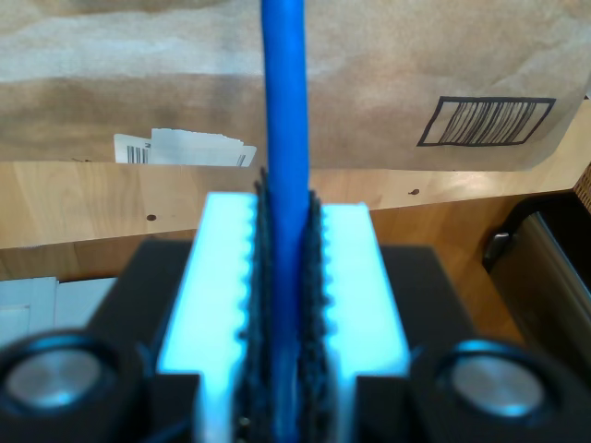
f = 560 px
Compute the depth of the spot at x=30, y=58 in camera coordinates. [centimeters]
26.6 centimeters.
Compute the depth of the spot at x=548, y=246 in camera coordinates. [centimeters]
173.9 centimeters.
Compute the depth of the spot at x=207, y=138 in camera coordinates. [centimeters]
32.0 centimeters.
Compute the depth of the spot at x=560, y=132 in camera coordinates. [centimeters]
36.9 centimeters.
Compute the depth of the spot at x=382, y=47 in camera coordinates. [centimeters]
29.6 centimeters.
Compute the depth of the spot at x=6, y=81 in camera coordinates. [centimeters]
26.8 centimeters.
